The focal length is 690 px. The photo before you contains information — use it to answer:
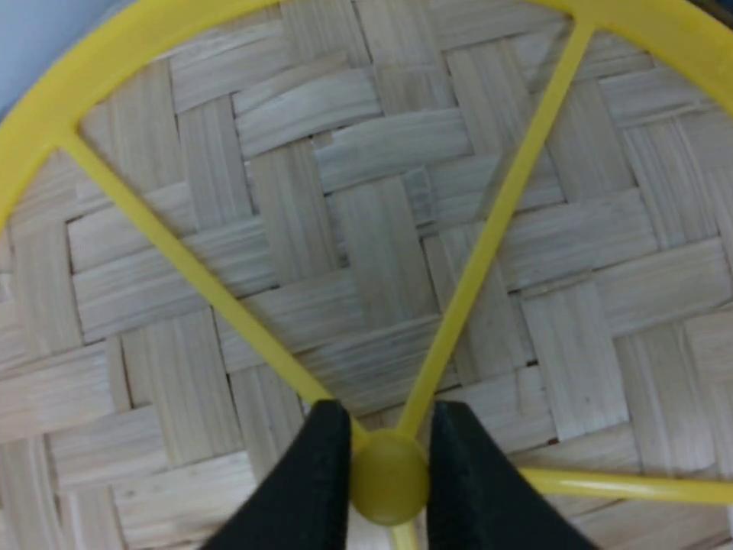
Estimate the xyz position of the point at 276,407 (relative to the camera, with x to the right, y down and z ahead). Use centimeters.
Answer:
(-1.9, 2.8, 14.4)

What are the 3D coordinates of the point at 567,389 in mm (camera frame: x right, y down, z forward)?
(42, 24, 143)

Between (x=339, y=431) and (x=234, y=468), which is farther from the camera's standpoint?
(x=234, y=468)

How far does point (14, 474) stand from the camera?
149mm

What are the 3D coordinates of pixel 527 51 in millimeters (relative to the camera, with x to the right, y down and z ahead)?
(36, -50, 156)

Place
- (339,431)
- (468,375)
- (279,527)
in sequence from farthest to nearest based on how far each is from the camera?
(468,375) > (339,431) > (279,527)

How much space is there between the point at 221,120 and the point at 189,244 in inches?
1.16

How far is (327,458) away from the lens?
93 mm

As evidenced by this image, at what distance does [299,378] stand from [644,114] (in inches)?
3.61

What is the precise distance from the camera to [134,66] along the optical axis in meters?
0.162

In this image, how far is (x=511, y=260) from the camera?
0.483 feet

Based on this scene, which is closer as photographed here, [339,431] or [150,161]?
[339,431]

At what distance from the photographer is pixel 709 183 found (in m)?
0.145

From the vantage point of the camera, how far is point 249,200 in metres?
0.154

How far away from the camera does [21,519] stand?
147 mm

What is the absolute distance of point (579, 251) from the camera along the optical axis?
0.148m

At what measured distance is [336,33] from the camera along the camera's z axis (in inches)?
6.23

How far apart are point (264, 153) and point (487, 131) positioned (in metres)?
0.050

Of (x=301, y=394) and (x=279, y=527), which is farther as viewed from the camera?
(x=301, y=394)

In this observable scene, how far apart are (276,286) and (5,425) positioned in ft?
0.216

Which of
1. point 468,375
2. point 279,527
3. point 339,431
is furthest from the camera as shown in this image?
point 468,375

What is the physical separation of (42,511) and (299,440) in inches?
3.15

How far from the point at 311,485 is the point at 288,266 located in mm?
70
